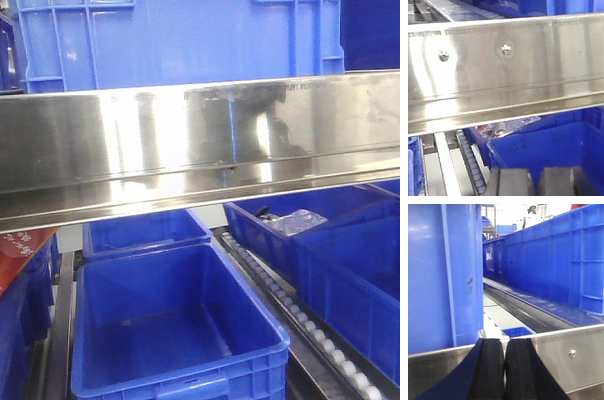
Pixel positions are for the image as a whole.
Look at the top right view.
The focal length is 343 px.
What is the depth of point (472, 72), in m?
0.319
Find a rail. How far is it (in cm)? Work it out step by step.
Pixel: (532, 60)
Edges: (527, 18), (535, 114)
Span in the image = √((535 − 527)² + (114 − 18)²) = 96 px
Actual span ≈ 9.8 cm
Depth = focal length × actual span / span in the image = 343 × 9.8 / 96 = 35.0 cm
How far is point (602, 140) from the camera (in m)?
0.931
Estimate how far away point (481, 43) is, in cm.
31.3
